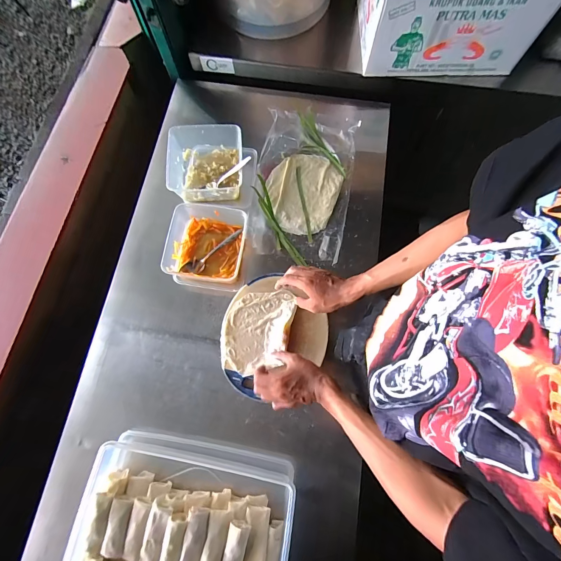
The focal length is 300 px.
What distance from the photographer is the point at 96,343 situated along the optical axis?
26.01 inches

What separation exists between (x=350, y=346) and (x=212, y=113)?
31.78 inches

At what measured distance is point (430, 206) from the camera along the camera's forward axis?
3.618ft

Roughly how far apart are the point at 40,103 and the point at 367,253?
2511mm

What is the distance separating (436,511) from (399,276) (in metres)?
0.297

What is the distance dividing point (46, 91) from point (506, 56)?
261.9 cm

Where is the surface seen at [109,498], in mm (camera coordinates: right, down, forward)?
(-300, 383, 530)

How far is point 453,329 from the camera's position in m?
0.314

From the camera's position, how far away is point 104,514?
0.526m

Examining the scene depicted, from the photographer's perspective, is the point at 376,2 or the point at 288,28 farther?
the point at 288,28

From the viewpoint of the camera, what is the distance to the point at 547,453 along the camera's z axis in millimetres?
186

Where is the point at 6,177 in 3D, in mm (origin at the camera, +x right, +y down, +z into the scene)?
(-1679, -630, 1847)

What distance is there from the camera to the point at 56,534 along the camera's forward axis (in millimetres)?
574

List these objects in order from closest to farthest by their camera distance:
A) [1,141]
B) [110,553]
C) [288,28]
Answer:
[110,553] → [288,28] → [1,141]

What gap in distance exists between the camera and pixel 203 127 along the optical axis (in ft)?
2.362

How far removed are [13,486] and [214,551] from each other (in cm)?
61.3

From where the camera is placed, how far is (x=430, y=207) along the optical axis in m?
1.110

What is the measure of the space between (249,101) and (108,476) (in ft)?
3.211

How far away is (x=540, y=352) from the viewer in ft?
0.714

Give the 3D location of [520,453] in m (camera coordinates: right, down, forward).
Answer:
(0.154, 0.111, 0.194)

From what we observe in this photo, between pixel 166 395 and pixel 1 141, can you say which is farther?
pixel 1 141

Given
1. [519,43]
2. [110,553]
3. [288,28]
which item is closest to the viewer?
[110,553]

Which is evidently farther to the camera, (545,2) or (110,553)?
(545,2)
